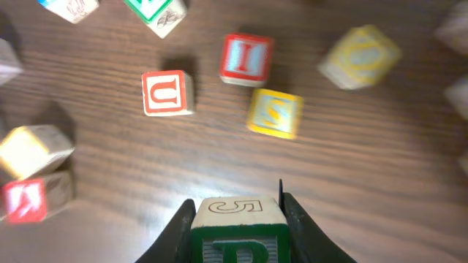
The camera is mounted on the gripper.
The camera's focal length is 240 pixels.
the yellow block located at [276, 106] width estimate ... 3.5 cm
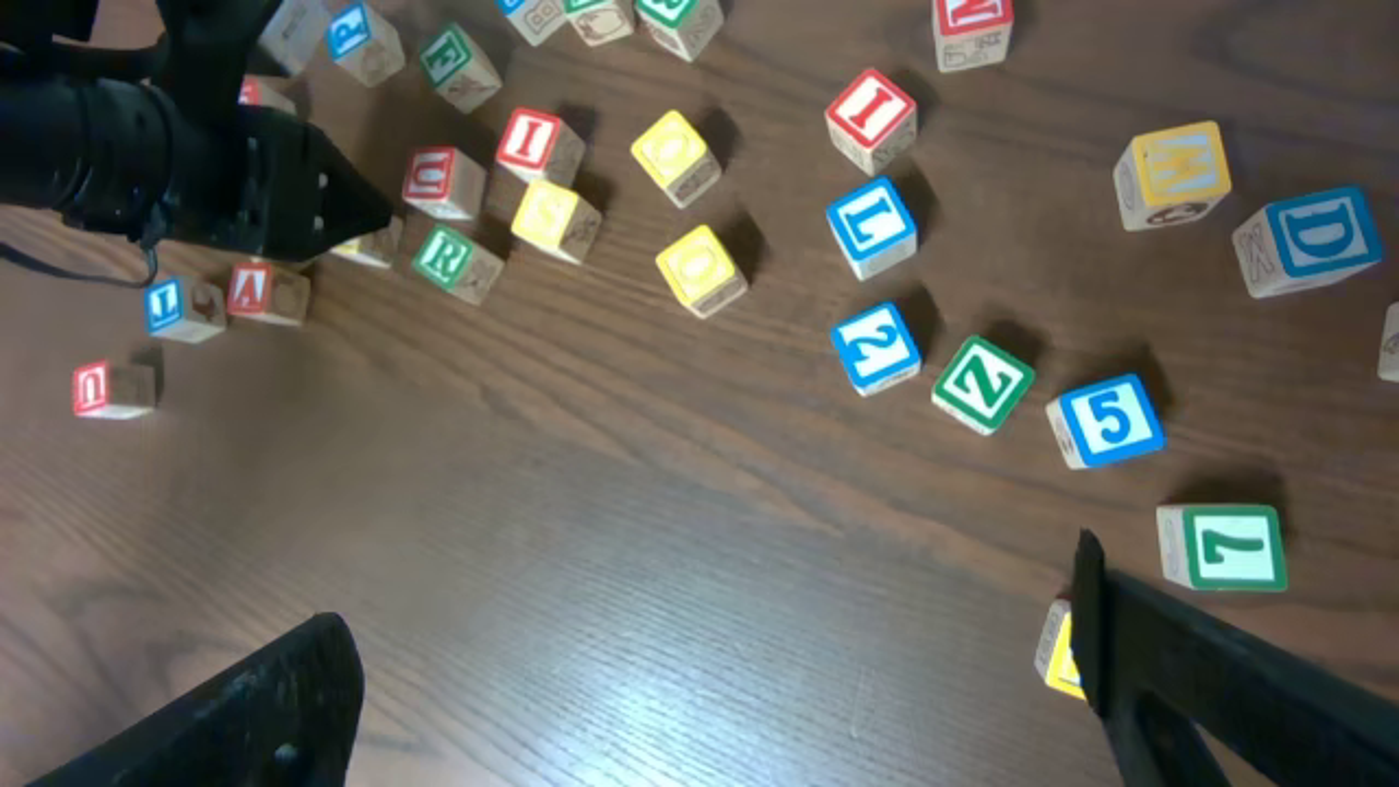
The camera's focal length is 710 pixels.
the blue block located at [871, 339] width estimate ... 3.0 cm
